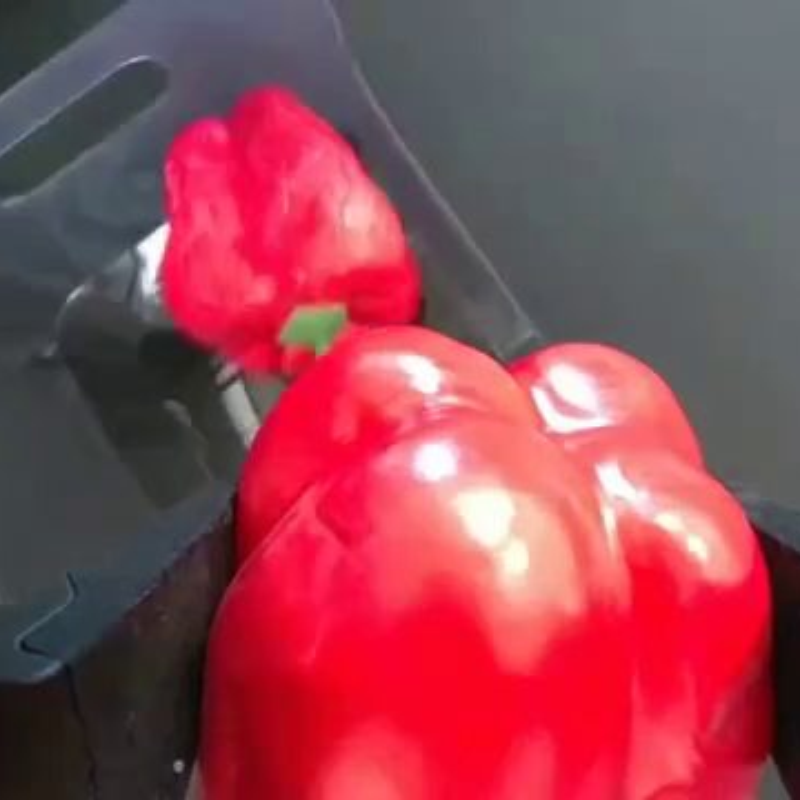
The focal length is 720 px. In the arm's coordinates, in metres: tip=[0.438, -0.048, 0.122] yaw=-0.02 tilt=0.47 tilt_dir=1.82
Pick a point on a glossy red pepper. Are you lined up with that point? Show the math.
Glossy red pepper: pixel (478, 581)
Spot straight below the gripper: (487, 524)
Error right in the picture: about 0.001 m
Error up in the picture: about -0.002 m
Picture right, in the arm's axes = (cos(yaw), sin(yaw)) = (cos(-0.02), sin(-0.02)) = (1.000, -0.020)
Picture up, in the arm's axes = (-sin(yaw), cos(yaw)) = (0.020, 1.000)
Move = error right * picture right + error up * picture up = 0.001 * (1.000, -0.020) + (-0.002) * (0.020, 1.000) = (0.001, -0.002) m
New position = tip + move = (0.438, -0.048) + (0.001, -0.002) = (0.439, -0.050) m
Distance to move = sqrt(0.001^2 + (-0.002)^2) = 0.002 m
Lined up (within 0.02 m)? 0.002 < 0.02, so yes
